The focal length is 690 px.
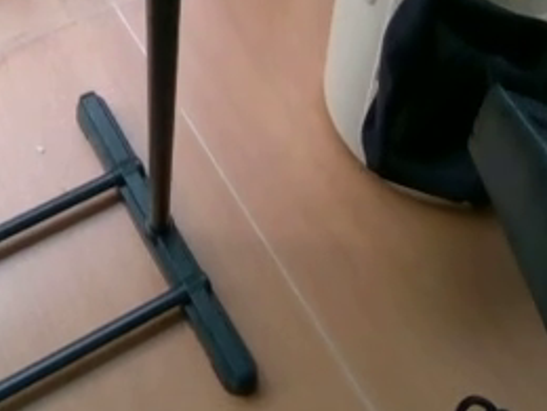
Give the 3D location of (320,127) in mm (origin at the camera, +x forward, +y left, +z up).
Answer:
(919, -59, 104)

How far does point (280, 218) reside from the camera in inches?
33.62

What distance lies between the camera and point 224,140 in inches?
35.17

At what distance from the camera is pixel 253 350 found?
78.7 cm

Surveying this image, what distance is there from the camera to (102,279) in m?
0.791

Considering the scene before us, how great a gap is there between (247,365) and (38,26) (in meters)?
0.563

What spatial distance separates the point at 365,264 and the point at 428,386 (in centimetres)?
15.0

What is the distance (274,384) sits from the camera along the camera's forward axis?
30.50 inches

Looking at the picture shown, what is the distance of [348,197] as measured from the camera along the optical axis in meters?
0.878

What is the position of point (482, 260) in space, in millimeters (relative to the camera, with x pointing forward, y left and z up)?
(870, -245, -63)

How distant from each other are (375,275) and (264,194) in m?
0.163

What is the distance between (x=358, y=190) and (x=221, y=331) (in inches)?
10.12

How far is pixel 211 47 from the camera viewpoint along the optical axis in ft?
3.153

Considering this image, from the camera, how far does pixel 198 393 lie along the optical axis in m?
0.754

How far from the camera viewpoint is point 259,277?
820 mm

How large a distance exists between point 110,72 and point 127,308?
1.098 feet

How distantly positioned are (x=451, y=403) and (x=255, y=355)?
21.4cm

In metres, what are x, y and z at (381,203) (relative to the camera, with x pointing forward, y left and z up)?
(0.882, -0.130, 0.004)
